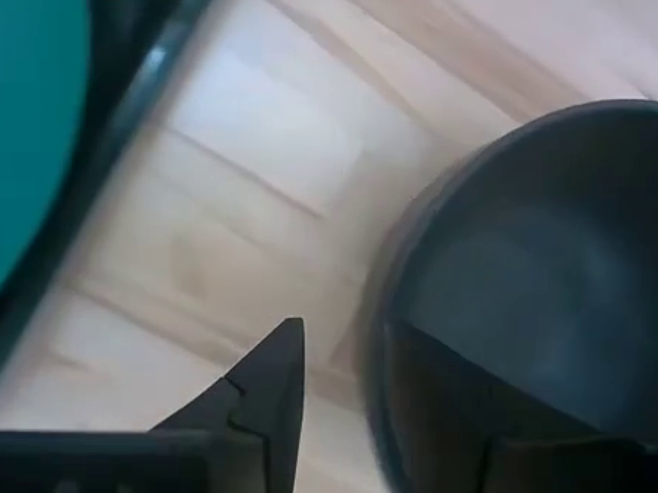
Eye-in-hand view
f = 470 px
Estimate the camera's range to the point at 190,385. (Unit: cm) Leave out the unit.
18.5
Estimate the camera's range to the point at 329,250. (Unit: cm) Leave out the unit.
19.3
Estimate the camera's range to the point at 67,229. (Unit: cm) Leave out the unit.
16.4
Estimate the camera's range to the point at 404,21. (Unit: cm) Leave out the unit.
19.0
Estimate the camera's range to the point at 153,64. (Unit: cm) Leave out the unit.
16.8
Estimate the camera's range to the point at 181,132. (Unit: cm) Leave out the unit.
17.5
